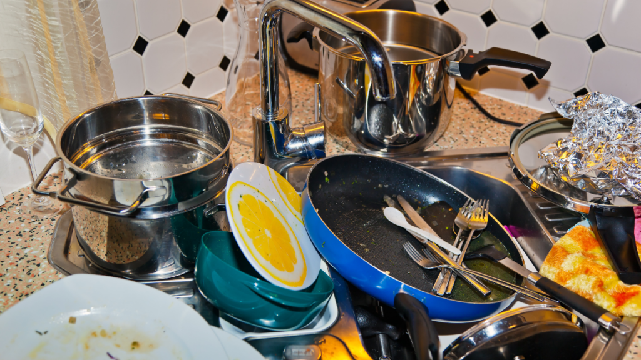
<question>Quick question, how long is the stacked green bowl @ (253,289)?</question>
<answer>13.3 cm.</answer>
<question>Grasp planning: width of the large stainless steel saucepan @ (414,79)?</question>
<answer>20.7 cm.</answer>
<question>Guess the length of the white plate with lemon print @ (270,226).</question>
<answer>15.3 cm.</answer>
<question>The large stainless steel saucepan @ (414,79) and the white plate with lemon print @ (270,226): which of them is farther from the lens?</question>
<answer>The large stainless steel saucepan.</answer>
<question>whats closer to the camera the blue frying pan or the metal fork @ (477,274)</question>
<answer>The metal fork.</answer>
